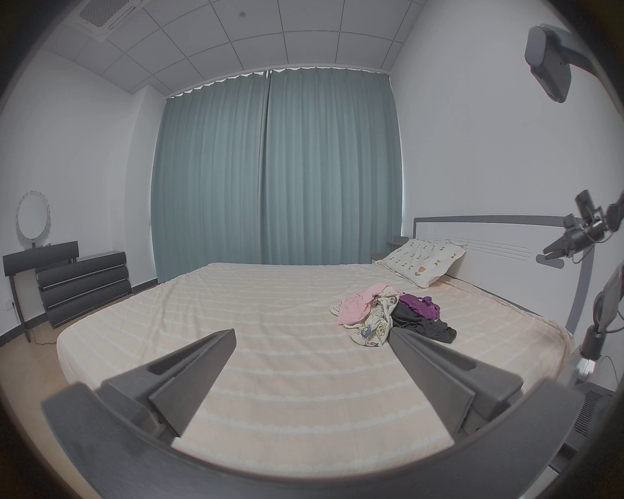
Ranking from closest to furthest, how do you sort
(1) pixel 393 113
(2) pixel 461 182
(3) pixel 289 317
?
(3) pixel 289 317
(2) pixel 461 182
(1) pixel 393 113

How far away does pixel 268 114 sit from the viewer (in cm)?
165.9

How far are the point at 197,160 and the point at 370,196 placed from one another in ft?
7.179

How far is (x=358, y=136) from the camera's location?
1697 millimetres

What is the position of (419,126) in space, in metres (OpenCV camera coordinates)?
(1.061, -1.207, 1.241)

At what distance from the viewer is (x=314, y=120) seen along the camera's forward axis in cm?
167.7

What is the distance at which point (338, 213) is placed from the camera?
1.833 m

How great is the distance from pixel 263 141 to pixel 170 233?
1.728 m

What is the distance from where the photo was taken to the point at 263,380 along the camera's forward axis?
0.339 metres

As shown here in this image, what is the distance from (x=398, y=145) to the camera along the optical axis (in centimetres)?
167.5

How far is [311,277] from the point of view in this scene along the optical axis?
1.186 meters

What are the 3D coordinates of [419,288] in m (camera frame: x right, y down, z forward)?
(0.647, 0.235, 0.892)

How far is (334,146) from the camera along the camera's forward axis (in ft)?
5.648

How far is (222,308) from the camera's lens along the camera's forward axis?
2.253 ft

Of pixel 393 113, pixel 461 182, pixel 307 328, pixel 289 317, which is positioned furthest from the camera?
pixel 393 113

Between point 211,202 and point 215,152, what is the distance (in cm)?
63.2

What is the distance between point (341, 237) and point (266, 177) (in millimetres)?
1083

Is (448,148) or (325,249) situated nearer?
(448,148)

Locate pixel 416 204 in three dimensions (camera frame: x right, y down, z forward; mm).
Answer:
(1050, -444, 1485)

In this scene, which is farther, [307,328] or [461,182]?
[461,182]

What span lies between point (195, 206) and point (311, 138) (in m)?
1.625

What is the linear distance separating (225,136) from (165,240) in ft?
5.294

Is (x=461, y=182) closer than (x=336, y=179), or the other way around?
(x=461, y=182)
